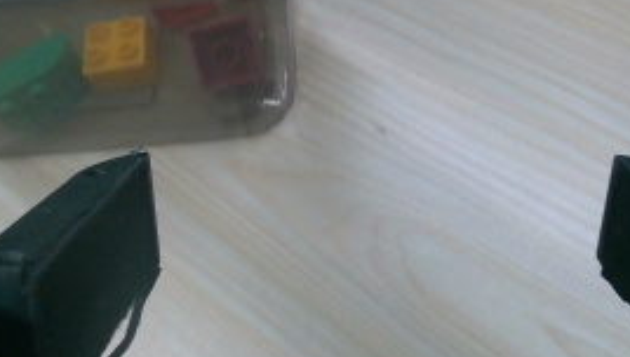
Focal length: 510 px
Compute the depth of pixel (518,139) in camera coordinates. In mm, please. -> 248
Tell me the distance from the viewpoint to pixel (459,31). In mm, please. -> 277
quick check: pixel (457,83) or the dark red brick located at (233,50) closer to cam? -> dark red brick located at (233,50)
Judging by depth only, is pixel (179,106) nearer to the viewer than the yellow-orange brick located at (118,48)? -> No.
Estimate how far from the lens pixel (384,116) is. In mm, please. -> 259
